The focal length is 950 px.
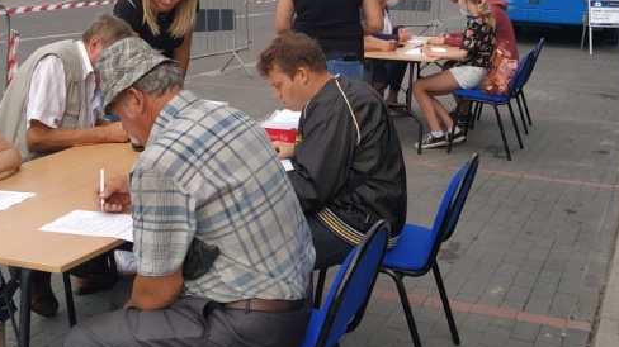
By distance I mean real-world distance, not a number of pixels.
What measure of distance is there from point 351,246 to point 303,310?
0.95 meters

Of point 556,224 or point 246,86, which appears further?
point 246,86

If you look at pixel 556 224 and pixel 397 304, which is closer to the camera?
pixel 397 304

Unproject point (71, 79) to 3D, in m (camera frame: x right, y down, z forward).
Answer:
(-1.09, -0.43, 4.34)

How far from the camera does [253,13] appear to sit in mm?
21514

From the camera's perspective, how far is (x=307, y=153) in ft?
12.3

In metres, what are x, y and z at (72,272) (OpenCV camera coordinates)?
(-1.17, 0.49, 4.74)

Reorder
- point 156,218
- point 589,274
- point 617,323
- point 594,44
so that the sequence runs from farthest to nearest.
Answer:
point 594,44
point 589,274
point 617,323
point 156,218

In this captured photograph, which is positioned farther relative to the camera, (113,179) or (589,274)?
(589,274)

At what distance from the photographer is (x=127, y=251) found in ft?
13.2

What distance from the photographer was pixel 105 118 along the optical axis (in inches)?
185

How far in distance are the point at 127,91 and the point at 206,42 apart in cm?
1020

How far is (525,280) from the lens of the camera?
5222mm

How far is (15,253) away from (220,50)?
10.3 m

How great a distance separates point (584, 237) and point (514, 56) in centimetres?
252

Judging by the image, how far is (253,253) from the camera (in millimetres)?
2837

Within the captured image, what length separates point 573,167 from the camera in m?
7.82

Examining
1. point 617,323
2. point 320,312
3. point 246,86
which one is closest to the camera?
point 320,312

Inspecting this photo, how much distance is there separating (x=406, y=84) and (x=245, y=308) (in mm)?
9519

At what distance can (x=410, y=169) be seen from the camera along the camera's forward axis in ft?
24.9

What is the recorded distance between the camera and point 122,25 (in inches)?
169

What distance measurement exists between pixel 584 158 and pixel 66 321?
508 centimetres

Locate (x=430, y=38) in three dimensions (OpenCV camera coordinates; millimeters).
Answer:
(1216, -1356, 9433)
